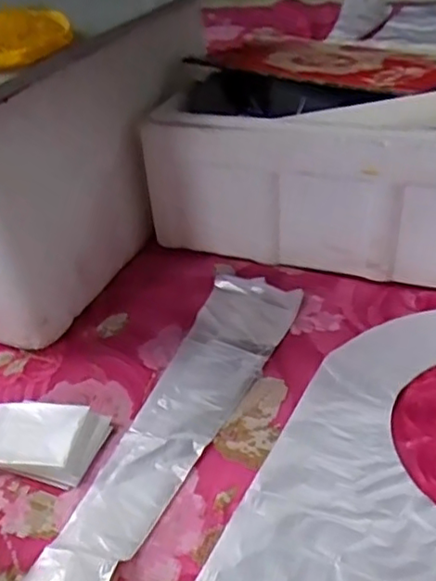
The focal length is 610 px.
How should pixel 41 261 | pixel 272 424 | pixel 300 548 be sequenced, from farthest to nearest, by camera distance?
pixel 41 261 → pixel 272 424 → pixel 300 548

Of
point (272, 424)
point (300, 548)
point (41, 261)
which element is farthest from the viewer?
point (41, 261)

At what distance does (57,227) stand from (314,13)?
125.7cm

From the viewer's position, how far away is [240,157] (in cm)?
60.7

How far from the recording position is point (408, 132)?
1.807ft

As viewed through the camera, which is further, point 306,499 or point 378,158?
point 378,158

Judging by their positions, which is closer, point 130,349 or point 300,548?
point 300,548

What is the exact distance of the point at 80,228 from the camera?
23.69 inches

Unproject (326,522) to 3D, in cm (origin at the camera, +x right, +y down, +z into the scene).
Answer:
(7.5, 16.0, 41.5)

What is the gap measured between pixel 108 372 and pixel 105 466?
0.105 metres

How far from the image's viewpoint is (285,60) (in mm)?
688

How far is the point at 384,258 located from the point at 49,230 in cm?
32.2

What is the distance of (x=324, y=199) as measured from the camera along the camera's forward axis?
602mm

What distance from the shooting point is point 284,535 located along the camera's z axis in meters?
0.408

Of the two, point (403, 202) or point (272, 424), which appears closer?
point (272, 424)

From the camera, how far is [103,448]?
19.10 inches

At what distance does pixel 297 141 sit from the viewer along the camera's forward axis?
57.8 cm

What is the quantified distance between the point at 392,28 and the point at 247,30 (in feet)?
1.107

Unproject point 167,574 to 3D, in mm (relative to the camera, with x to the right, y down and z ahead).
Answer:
(-33, 188, 392)

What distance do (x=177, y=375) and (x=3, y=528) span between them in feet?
0.613

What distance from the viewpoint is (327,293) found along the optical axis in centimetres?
62.2

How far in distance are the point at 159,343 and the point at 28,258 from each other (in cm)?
14.3

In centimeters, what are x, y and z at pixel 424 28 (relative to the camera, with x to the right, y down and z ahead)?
(44.1, -55.9, 137.0)
